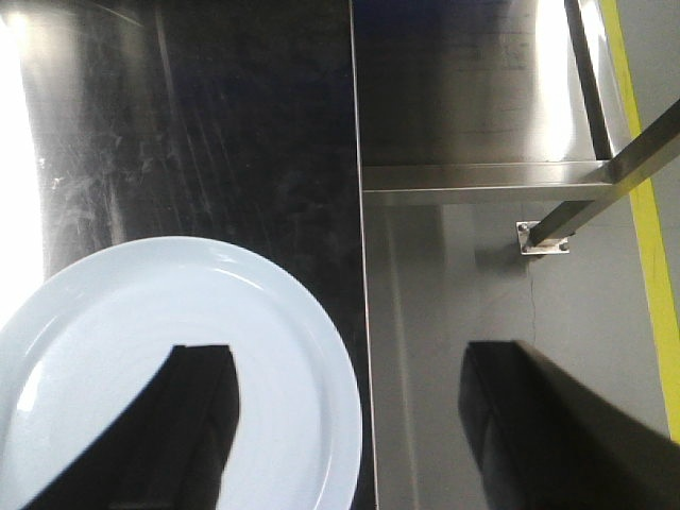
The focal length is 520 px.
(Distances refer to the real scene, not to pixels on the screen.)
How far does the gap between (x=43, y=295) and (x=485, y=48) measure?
77.9 cm

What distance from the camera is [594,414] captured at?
3.28 inches

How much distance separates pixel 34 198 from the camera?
0.294 meters

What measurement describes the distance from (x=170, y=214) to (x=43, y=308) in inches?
3.04

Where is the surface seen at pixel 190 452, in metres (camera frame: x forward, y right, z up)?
(0.081, -0.023, -0.032)

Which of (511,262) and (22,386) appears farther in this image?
(511,262)

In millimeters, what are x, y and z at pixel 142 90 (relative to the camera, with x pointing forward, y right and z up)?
(320, -121, 90)

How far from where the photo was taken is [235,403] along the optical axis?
108 millimetres

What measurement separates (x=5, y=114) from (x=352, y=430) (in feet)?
0.882

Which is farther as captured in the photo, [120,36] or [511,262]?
[511,262]

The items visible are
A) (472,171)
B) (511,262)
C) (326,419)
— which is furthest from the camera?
(511,262)

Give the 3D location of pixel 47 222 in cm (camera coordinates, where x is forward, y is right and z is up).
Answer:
(28.9, -16.1, 0.9)

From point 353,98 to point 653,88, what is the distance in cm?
121.6

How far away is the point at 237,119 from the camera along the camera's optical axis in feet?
1.029

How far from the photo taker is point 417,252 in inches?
45.12

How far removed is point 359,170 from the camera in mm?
307

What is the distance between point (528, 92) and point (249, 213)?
2.179 ft

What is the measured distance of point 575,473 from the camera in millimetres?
74

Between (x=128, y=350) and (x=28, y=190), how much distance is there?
11.2 centimetres

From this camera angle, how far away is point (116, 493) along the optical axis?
0.228ft

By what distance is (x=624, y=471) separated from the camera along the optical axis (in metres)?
0.070

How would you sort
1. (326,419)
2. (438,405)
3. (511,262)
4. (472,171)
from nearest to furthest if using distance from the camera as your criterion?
1. (326,419)
2. (472,171)
3. (438,405)
4. (511,262)

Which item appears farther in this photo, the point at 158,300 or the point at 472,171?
the point at 472,171
